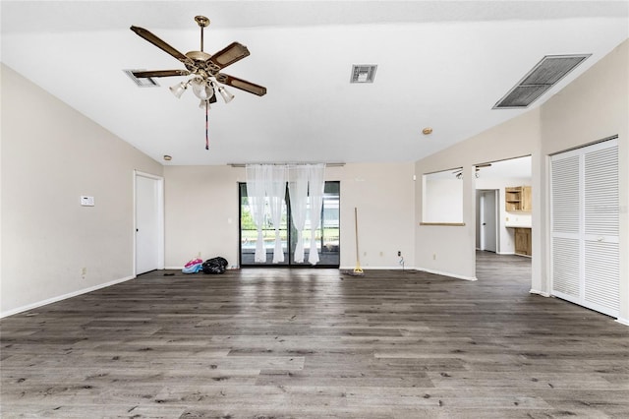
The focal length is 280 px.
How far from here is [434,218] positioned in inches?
296

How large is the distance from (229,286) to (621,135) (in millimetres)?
5362

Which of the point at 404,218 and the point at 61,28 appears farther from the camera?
the point at 404,218

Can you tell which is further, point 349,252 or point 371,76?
point 349,252

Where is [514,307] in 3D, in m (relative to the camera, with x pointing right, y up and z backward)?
(2.49, -1.22, -3.43)

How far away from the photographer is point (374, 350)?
2338 millimetres

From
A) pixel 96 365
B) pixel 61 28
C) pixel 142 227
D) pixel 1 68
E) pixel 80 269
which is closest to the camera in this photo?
pixel 96 365

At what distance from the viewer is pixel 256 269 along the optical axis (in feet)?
19.6

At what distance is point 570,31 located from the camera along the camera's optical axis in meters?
2.69

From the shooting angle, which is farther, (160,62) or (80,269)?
(80,269)

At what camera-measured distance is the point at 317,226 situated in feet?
19.2

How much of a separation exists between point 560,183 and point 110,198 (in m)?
6.97

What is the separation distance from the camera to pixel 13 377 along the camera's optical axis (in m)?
1.98

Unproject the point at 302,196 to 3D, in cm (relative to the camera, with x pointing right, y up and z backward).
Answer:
(-26, 28, -582)

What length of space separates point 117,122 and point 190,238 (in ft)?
8.75

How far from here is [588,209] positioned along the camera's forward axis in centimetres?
343

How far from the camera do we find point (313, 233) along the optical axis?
583 cm

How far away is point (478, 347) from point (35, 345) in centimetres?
390

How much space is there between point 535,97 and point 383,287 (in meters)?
3.43

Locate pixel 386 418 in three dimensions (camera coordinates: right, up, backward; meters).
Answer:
(0.41, -1.19, -1.58)

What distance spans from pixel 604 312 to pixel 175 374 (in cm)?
450

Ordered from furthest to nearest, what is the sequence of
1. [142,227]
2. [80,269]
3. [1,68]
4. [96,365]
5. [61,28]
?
[142,227]
[80,269]
[1,68]
[61,28]
[96,365]

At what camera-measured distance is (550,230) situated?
13.0 ft
